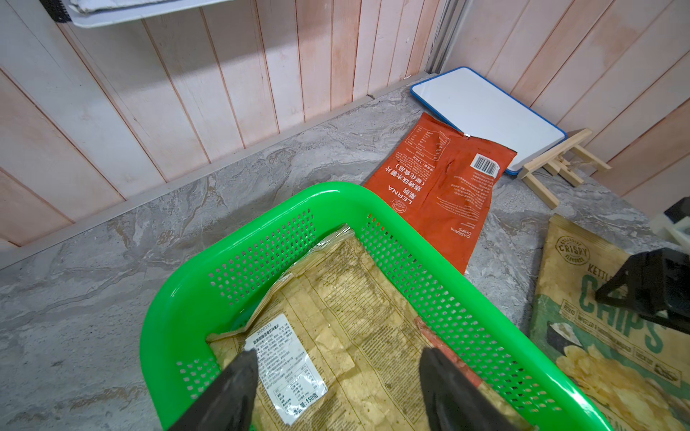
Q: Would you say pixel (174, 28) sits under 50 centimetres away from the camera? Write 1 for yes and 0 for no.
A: 1
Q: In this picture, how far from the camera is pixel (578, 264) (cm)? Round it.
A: 36
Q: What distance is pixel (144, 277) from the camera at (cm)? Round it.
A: 31
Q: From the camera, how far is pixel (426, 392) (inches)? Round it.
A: 3
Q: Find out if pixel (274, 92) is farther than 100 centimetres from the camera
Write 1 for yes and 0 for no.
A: 0
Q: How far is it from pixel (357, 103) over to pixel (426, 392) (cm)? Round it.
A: 55
